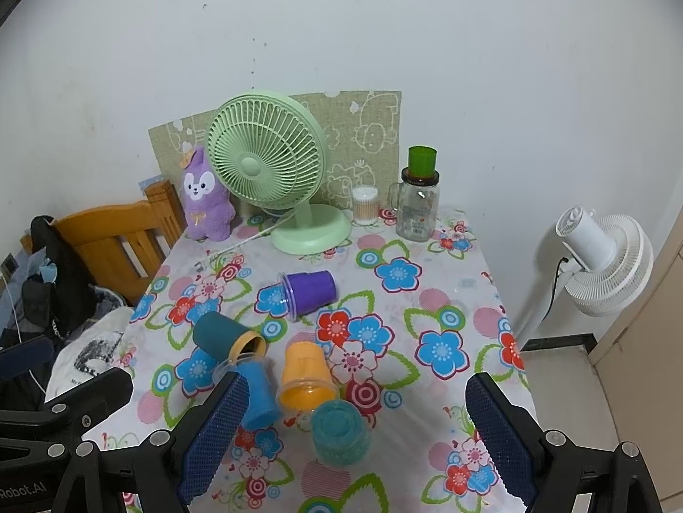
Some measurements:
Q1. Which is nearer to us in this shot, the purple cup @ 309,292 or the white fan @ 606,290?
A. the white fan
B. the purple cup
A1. B. the purple cup

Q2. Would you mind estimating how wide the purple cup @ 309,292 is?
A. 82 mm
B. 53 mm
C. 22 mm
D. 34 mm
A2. A. 82 mm

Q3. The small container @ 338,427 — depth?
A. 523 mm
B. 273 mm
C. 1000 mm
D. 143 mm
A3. B. 273 mm

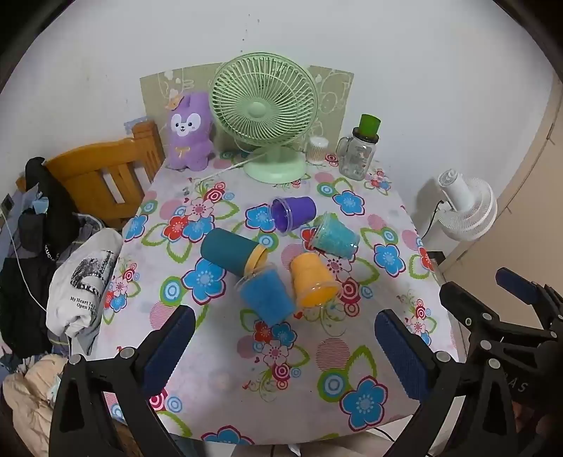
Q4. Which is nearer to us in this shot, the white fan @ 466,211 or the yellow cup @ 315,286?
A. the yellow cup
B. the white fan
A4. A. the yellow cup

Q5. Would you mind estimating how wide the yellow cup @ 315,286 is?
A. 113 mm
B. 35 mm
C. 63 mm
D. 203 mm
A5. C. 63 mm

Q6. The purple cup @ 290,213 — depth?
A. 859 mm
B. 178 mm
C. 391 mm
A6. C. 391 mm

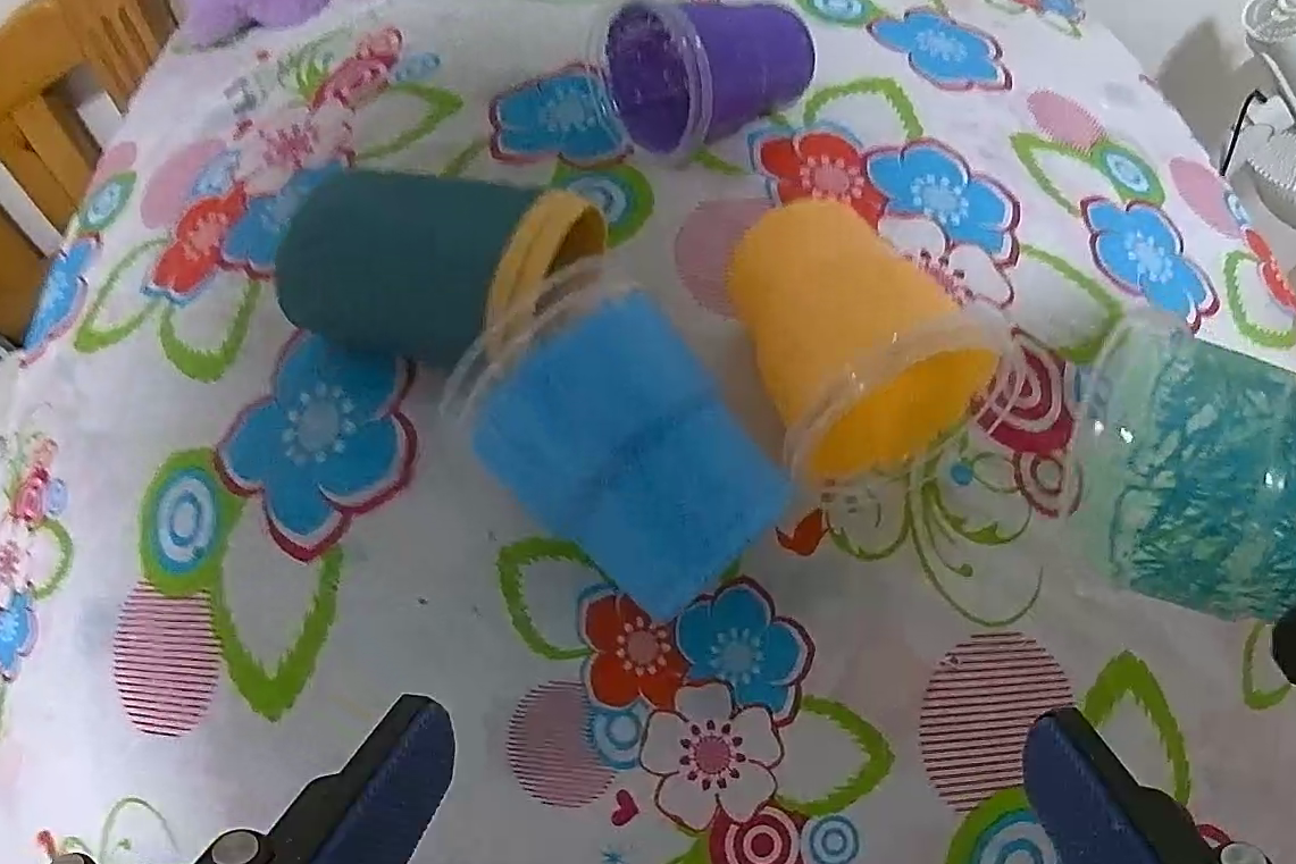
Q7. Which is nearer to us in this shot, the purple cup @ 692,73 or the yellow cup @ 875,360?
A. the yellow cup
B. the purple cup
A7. A. the yellow cup

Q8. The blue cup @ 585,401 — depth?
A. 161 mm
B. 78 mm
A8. A. 161 mm

